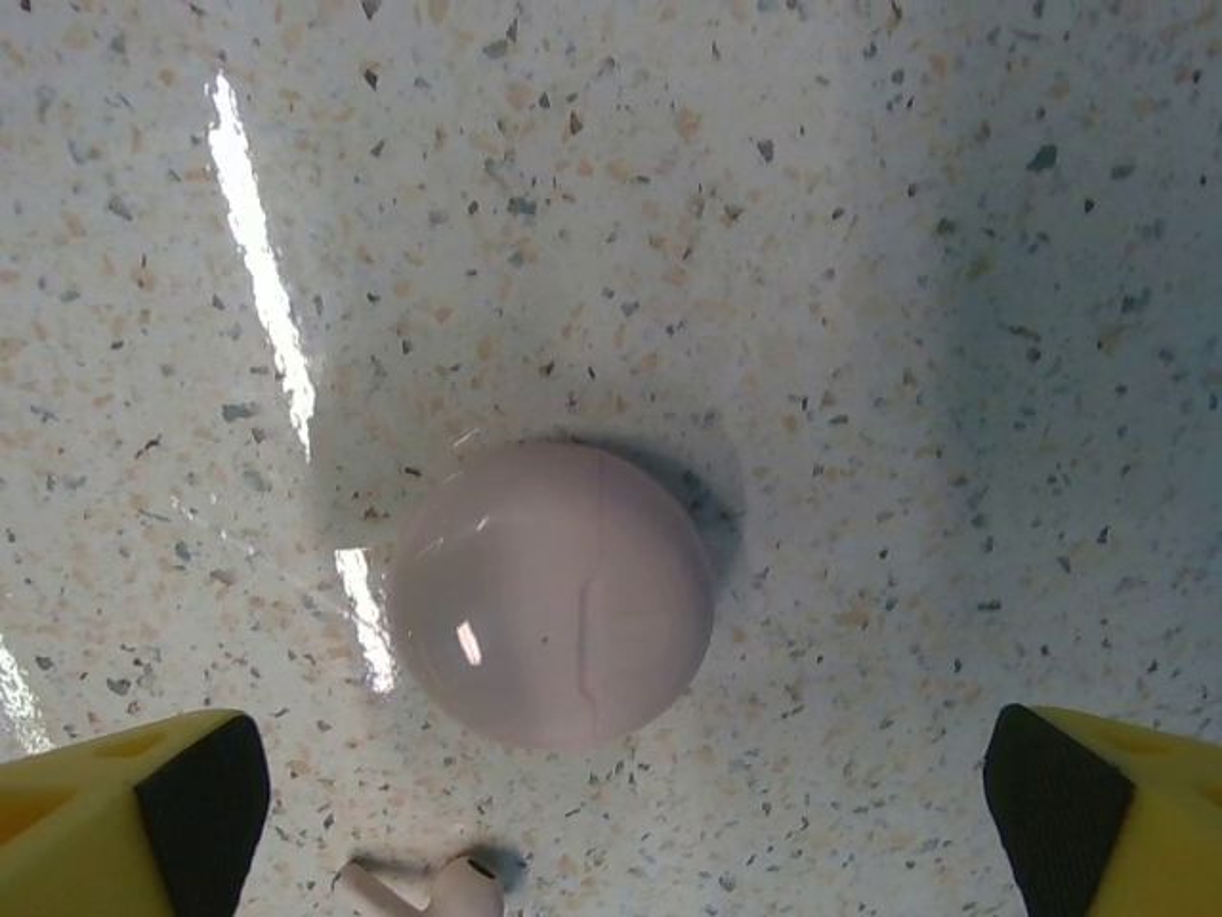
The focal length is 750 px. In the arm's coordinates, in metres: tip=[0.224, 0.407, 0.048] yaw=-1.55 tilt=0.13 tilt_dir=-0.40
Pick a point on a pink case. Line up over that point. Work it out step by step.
Pink case: at (556, 616)
Where the gripper would land: (616, 657)
Gap right in the image ≈ -0.008 m
Gap up in the image ≈ 0.008 m
Image right, in the arm's axes = (cos(yaw), sin(yaw)) = (cos(-1.55), sin(-1.55)) = (0.021, -1.000)
Image up, in the arm's axes = (-sin(yaw), cos(yaw)) = (1.000, 0.021)
Move = gap right · image right + gap up · image up = -0.008 · (0.021, -1.000) + 0.008 · (1.000, 0.021) = (0.008, 0.008) m
New position = tip + move = (0.224, 0.407) + (0.008, 0.008) = (0.232, 0.415) m
Distance to move = √(0.008² + 0.008²) = 0.011 m
Lined up to begin with (within 0.02 m)? 0.011 < 0.02, so yes
